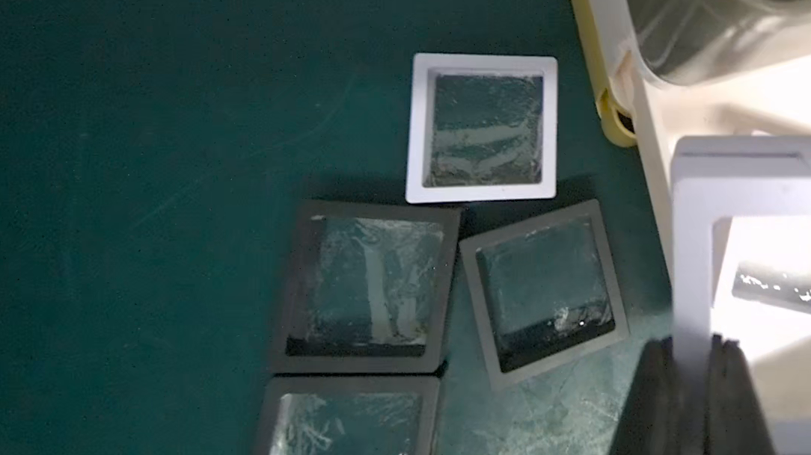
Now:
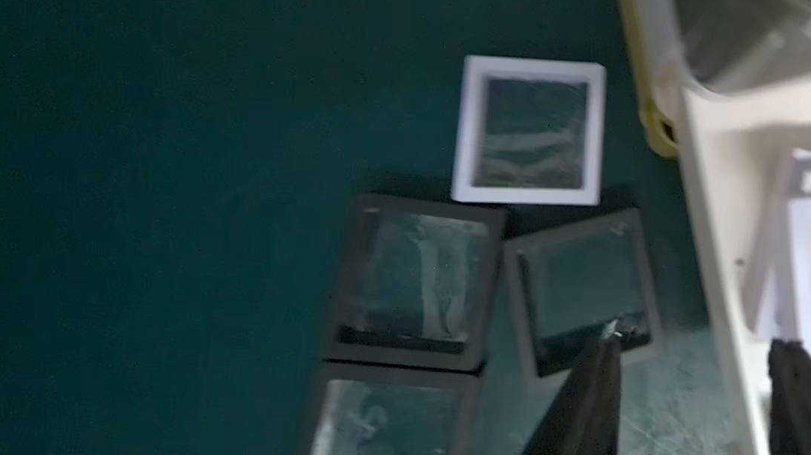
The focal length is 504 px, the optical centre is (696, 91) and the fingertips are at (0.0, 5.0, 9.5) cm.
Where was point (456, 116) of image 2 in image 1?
[405, 115]
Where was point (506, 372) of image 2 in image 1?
[469, 370]
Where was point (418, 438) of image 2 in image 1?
[379, 445]
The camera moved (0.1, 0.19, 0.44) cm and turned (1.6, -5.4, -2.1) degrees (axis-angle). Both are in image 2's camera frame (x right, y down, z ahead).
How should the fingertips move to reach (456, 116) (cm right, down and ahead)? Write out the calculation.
Match in image 1: (405, 115)
Lens distortion: small
Corrected for the turn = (405, 115) rotated by (-1.6, 5.4, 2.1) degrees = (464, 118)
Parallax in x = 464 - 456 = 8 px, too small to triangulate
Estimated depth ≈ 26.4 cm
Right of the camera = (x - centre x) * depth / focal length = (456 - 696) * 26.4 / 504 = -12.6 cm
Down from the camera = (y - centre y) * depth / focal length = (116 - 91) * 26.4 / 504 = 1.3 cm
Offset = (right, down, depth) - fingertips = (-12.6, 1.3, 26.4) - (0.0, 5.0, 9.5) = (-12.6, -3.7, 16.9) cm
Between the fingers? no
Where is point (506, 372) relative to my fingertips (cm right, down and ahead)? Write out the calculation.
Match in image 1: (469, 370)
Lens distortion: small
Corrected for the turn = (469, 370) rotated by (-1.6, 5.4, 2.1) degrees = (511, 370)
Parallax in x = 511 - 506 = 5 px, too small to triangulate
Estimated depth ≈ 25.0 cm
Right of the camera ≈ -9.4 cm
Down from the camera ≈ 13.1 cm
Offset = (right, down, depth) - fingertips = (-9.4, 13.1, 25.0) - (0.0, 5.0, 9.5) = (-9.4, 8.1, 15.5) cm
Between the fingers? no
